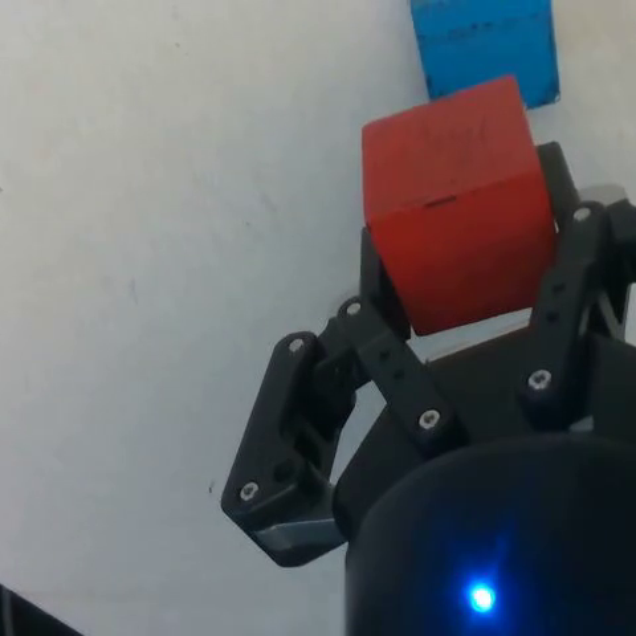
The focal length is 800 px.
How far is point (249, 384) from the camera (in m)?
0.490
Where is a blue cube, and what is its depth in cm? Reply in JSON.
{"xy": [485, 45], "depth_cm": 29.9}
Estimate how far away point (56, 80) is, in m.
0.368
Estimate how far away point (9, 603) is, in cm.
68.6
